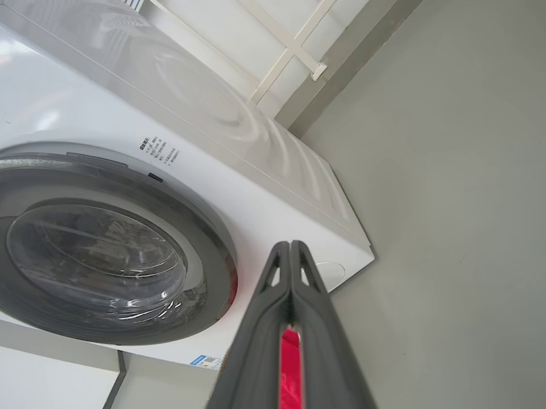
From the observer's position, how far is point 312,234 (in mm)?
509

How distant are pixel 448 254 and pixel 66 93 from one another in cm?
60.6

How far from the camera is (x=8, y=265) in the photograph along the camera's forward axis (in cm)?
49.1

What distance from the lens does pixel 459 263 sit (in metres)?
0.44

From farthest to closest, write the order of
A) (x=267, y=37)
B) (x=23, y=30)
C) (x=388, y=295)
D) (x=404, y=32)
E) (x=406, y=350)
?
(x=267, y=37) → (x=404, y=32) → (x=388, y=295) → (x=406, y=350) → (x=23, y=30)

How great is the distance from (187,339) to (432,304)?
548 millimetres

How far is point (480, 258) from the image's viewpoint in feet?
1.37

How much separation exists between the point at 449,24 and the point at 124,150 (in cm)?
89.6

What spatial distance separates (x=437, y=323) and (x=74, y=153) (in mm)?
582

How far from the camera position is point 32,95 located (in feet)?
1.10

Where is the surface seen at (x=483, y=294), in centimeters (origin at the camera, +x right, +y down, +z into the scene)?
(30.8, 13.2, 39.1)

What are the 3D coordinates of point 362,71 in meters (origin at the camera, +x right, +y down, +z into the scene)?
(0.335, -0.497, 1.030)

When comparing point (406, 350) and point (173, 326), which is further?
point (173, 326)

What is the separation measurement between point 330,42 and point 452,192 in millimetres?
960

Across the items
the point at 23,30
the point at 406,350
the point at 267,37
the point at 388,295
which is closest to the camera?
the point at 23,30

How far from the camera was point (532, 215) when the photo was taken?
38.7 centimetres

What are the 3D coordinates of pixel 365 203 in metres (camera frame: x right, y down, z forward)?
(0.232, -0.001, 0.693)

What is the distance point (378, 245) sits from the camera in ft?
1.96

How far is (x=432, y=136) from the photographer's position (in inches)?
24.18

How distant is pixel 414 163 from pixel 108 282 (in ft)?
2.37

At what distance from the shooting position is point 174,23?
104.0cm

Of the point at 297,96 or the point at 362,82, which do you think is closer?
the point at 362,82
